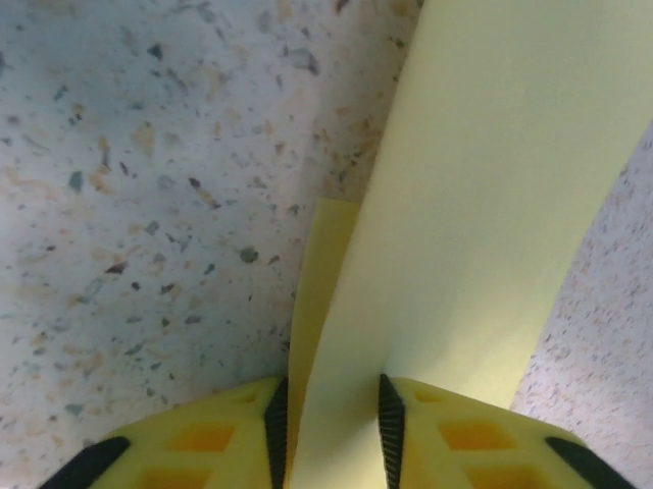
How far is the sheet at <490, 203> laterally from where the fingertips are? Looks like 3.9 centimetres to the right.
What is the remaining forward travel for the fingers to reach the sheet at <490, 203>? 2.7 centimetres along the approach axis.
